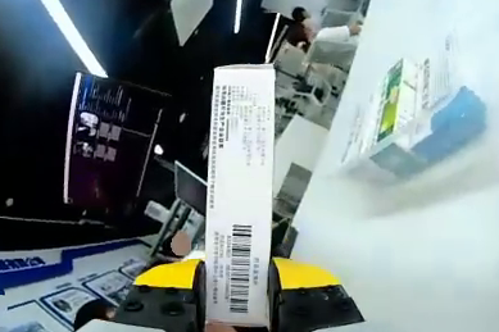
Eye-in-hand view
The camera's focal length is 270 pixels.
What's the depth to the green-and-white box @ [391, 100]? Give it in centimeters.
26.6 centimeters
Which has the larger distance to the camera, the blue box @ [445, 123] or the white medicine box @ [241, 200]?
the blue box
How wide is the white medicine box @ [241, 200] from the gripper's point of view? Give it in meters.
0.028 meters
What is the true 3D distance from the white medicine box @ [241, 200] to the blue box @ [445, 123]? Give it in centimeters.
19.0 centimeters
